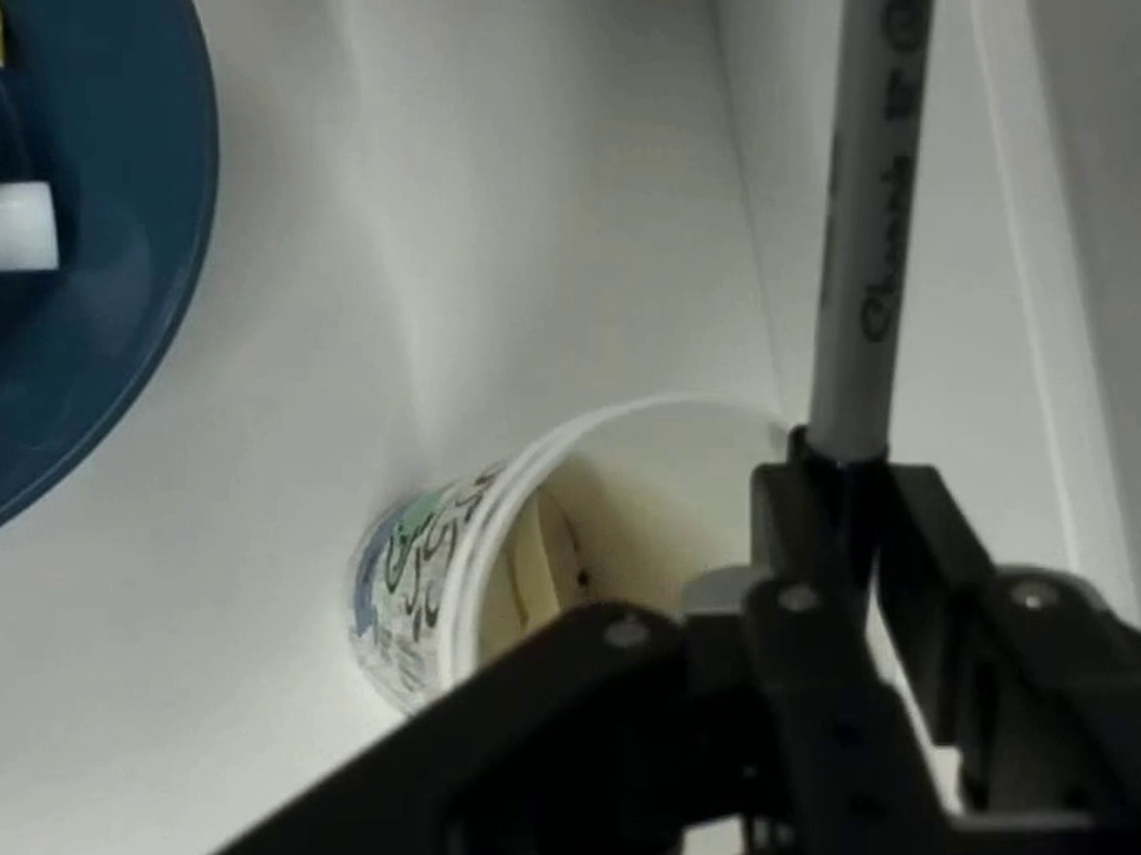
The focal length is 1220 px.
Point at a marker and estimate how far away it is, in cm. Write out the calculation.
Location: (877, 151)
Endpoints: (833, 119), (921, 126)
Apparent span = √((921 − 833)² + (126 − 119)²) = 88 px
Physical span ≈ 1.1 cm
Distance = focal length × physical span ÷ apparent span = 1220 × 1.1 ÷ 88 = 15.2 cm
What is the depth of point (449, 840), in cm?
9.2
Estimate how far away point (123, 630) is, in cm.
27.6
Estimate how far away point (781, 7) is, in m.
0.345
